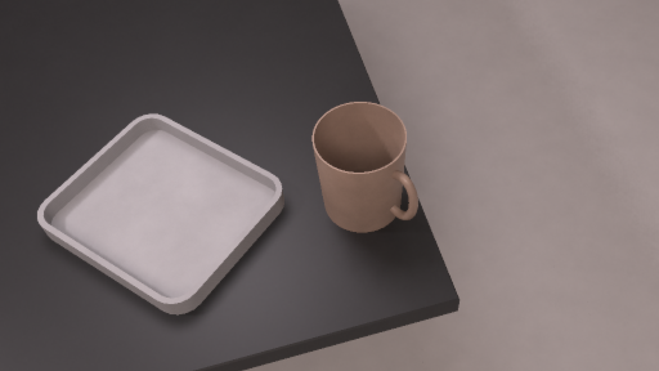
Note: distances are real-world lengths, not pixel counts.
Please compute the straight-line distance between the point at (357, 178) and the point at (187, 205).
23.3 centimetres

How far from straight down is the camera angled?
37 deg

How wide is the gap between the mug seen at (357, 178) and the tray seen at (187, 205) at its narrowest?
4.6 centimetres

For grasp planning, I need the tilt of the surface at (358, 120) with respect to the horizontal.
88 deg

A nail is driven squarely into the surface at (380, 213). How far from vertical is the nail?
87 deg

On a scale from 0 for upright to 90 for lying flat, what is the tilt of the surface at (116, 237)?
90 deg

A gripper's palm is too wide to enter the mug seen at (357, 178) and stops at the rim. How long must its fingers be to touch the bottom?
11.0 centimetres

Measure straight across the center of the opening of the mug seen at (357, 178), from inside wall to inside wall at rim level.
9.6 centimetres

